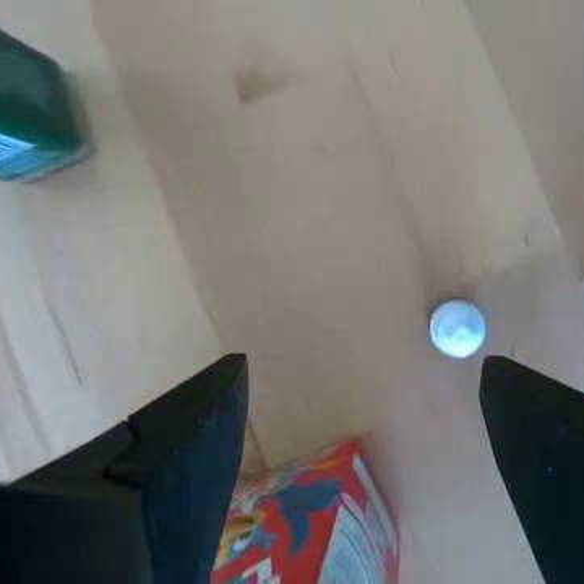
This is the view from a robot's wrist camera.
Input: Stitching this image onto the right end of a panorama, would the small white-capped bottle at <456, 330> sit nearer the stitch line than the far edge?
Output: No.
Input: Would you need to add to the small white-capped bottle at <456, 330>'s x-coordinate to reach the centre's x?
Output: No.
